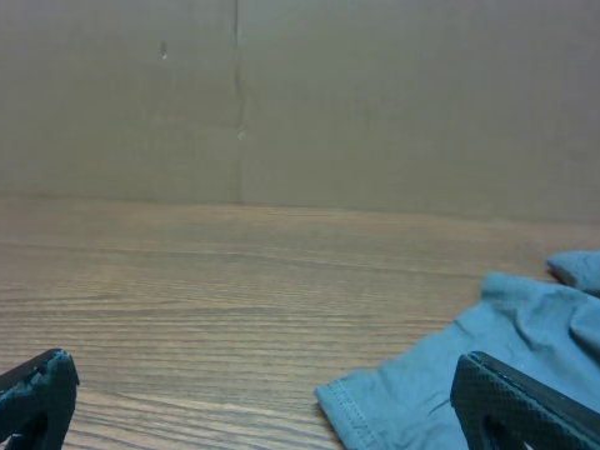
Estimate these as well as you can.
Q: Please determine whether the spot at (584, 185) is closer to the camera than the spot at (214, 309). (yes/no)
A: no
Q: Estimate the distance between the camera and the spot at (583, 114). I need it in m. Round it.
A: 0.57 metres
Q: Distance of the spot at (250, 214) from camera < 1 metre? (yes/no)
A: yes
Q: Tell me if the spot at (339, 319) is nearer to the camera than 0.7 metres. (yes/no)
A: yes
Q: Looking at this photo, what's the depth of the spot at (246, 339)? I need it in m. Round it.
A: 0.37 metres
